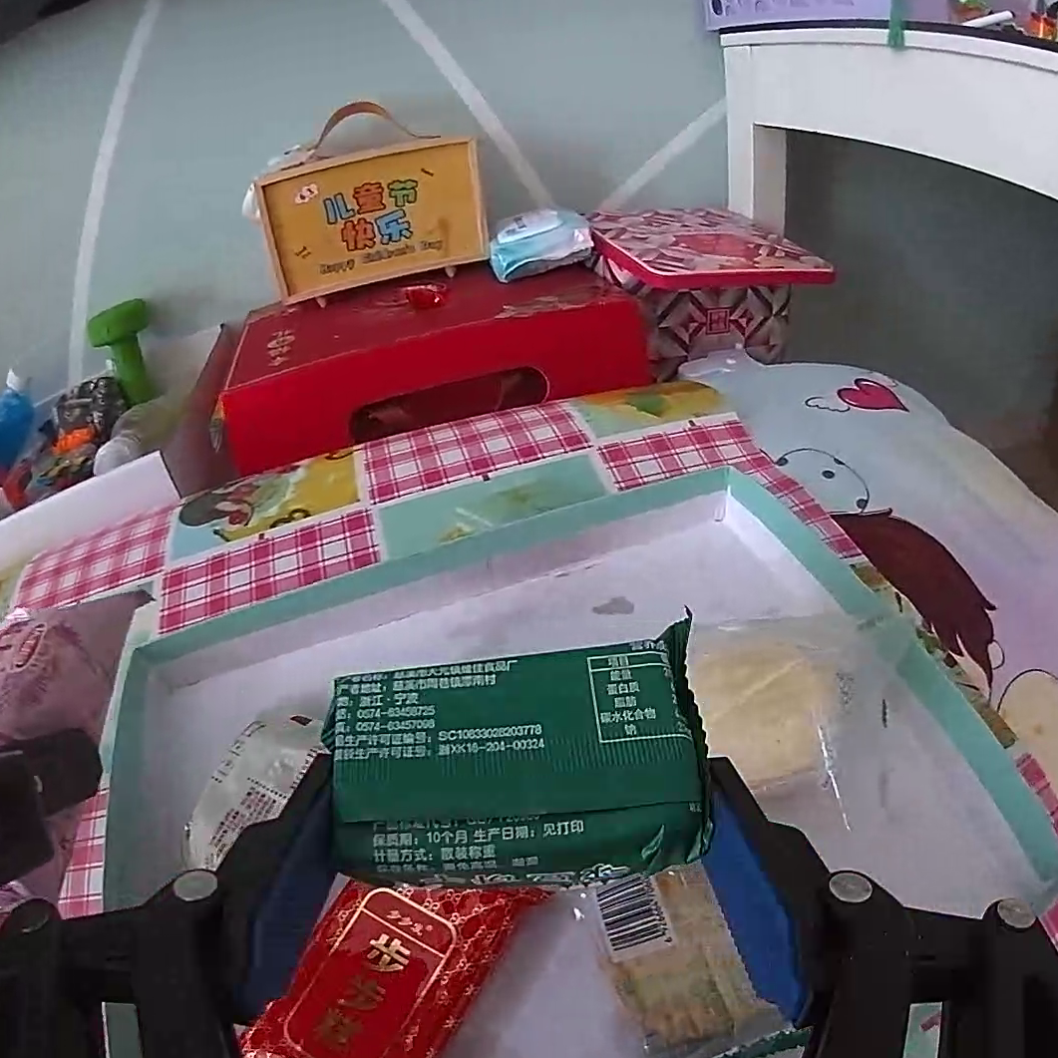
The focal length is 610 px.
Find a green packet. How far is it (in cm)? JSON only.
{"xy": [529, 769], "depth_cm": 10.5}
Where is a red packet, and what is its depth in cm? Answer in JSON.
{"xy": [391, 971], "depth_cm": 15.2}
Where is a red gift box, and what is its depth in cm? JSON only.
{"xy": [391, 359], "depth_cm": 41.7}
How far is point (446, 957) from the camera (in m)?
0.153
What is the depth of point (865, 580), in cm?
24.7
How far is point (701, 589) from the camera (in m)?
0.258
